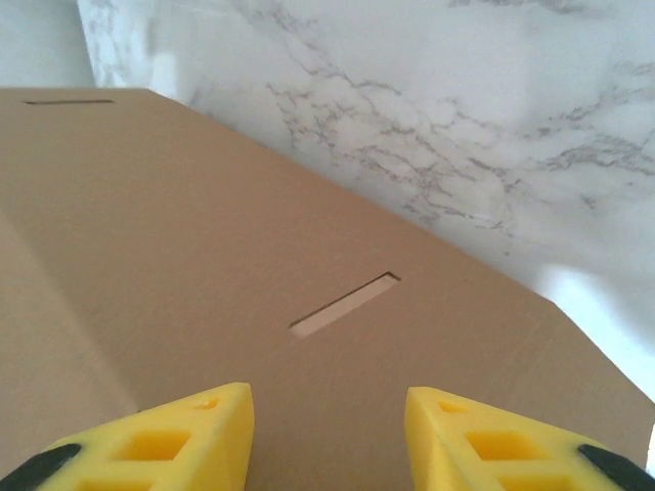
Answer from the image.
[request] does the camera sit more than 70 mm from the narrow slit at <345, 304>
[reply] yep
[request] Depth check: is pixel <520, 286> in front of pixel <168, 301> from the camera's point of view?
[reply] nope
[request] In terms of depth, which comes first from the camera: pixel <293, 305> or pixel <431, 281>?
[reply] pixel <293, 305>
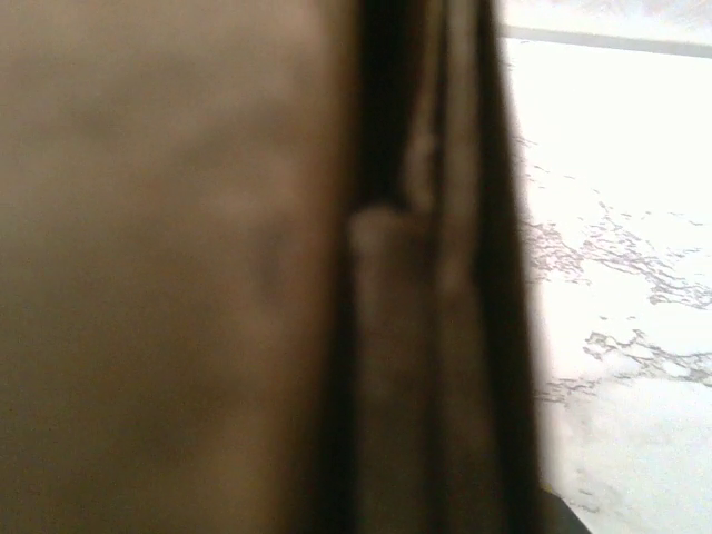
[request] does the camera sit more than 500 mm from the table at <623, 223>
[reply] nope
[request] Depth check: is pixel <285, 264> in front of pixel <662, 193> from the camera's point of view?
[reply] yep
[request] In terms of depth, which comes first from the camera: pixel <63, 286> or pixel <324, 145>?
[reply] pixel <63, 286>
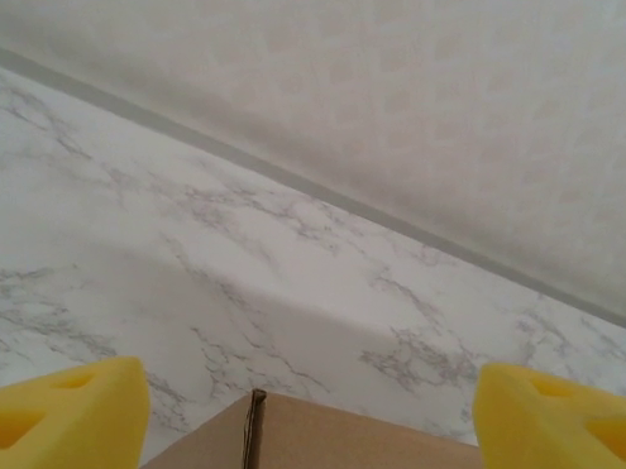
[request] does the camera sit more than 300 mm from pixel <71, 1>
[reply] yep
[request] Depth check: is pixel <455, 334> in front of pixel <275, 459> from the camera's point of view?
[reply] nope
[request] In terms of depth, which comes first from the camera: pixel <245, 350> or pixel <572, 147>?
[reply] pixel <245, 350>
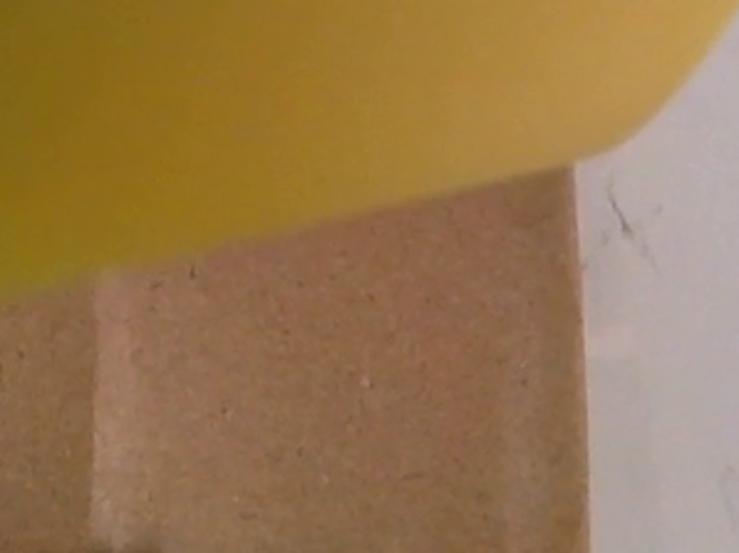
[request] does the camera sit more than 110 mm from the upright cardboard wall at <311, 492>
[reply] nope
